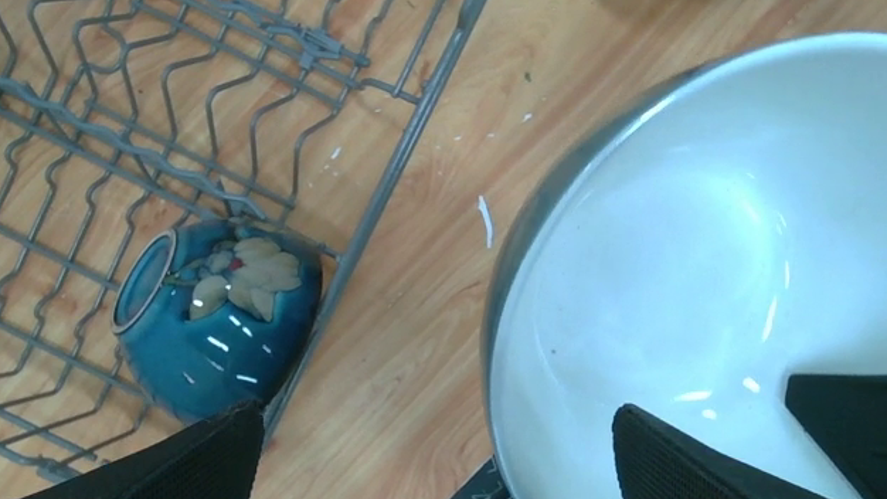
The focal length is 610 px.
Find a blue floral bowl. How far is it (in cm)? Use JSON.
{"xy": [216, 306], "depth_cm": 28.9}
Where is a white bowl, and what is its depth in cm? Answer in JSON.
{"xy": [770, 234], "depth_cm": 20.6}
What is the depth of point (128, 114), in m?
0.395
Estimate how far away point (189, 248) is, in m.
0.299
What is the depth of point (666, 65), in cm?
39.0
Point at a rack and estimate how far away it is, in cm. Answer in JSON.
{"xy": [157, 107], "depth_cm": 39.5}
